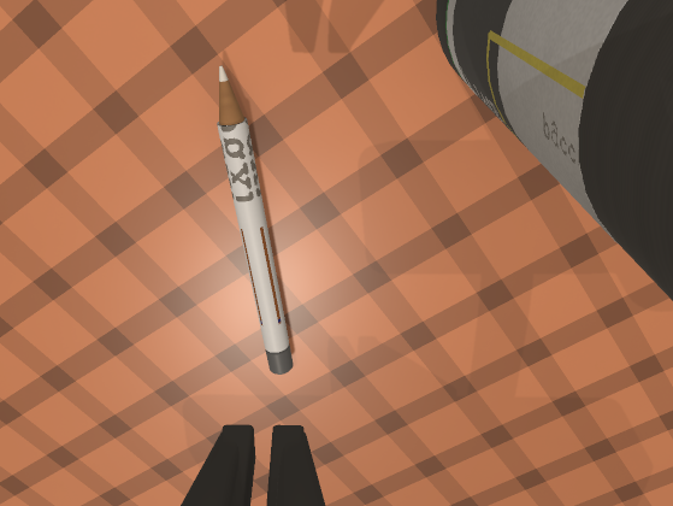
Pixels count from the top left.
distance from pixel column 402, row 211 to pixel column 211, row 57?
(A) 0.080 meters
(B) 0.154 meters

A

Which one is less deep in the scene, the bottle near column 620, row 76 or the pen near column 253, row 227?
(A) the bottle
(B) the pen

A

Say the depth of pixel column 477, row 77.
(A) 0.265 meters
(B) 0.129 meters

B

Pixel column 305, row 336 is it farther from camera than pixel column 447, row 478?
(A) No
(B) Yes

A

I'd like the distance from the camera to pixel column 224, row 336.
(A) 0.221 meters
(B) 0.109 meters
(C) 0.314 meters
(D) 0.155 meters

A

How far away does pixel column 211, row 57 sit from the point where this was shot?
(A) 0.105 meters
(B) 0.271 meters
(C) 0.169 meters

C

